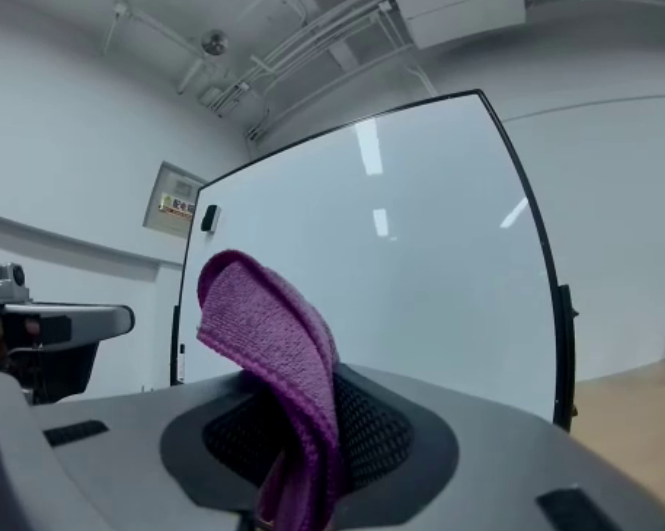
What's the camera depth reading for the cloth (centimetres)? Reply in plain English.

Along the camera's viewing axis, the cloth is 6.6 centimeters out.

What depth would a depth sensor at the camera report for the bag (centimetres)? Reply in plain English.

The camera can't see the bag from here.

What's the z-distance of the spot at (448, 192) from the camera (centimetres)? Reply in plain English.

Looking through the camera, the spot at (448, 192) is about 47.1 centimeters away.

